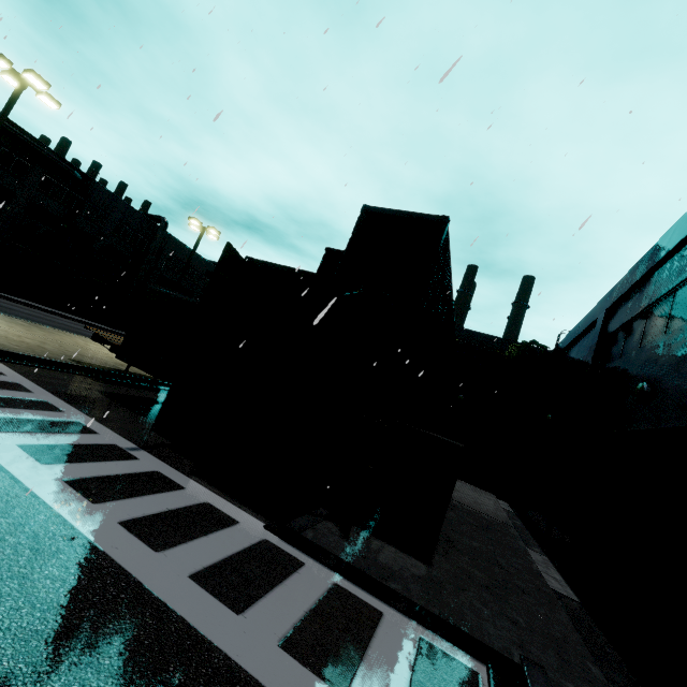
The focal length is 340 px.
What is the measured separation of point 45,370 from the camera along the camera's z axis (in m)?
11.7

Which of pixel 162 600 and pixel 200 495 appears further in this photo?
pixel 200 495

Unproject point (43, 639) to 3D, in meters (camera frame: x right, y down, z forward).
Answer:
(-2.53, 2.49, 2.89)

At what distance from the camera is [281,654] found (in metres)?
3.68

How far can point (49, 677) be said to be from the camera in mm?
2627

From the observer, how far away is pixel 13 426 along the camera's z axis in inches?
259

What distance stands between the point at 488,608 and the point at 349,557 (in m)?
2.66

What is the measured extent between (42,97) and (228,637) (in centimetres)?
2093

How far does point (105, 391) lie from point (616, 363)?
59.0 feet

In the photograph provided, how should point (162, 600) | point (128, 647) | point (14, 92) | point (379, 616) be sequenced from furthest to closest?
point (14, 92) → point (379, 616) → point (162, 600) → point (128, 647)

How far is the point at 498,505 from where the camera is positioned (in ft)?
63.3

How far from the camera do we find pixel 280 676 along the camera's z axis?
341 centimetres

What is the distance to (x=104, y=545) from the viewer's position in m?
4.29

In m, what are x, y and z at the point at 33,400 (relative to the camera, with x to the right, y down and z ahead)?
(-7.54, 1.40, 8.36)

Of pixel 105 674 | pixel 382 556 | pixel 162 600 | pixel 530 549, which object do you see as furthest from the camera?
pixel 530 549

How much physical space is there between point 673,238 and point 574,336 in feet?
31.5

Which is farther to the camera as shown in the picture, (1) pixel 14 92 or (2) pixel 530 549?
(1) pixel 14 92

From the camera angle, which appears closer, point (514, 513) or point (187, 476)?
point (187, 476)

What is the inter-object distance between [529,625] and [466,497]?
482 inches

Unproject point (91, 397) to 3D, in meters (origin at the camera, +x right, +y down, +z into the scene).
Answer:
(-7.77, 1.67, 10.60)

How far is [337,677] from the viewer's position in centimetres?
366

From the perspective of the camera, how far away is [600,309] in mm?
15445

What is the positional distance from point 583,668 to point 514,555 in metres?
5.25
